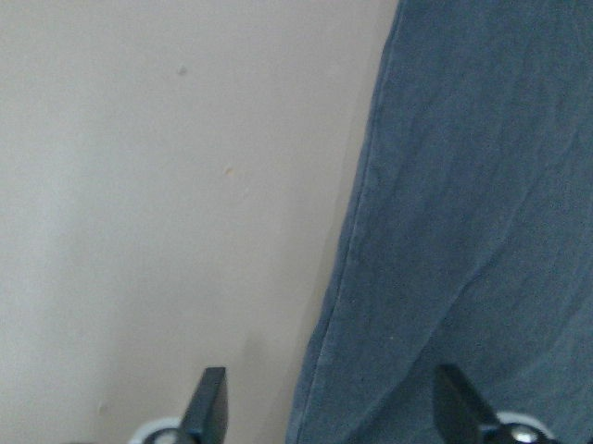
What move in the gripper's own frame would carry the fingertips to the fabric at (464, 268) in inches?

2.7 in right, 1.2 in up and 2.1 in forward

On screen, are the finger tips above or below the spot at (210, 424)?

above

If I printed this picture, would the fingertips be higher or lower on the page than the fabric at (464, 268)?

lower

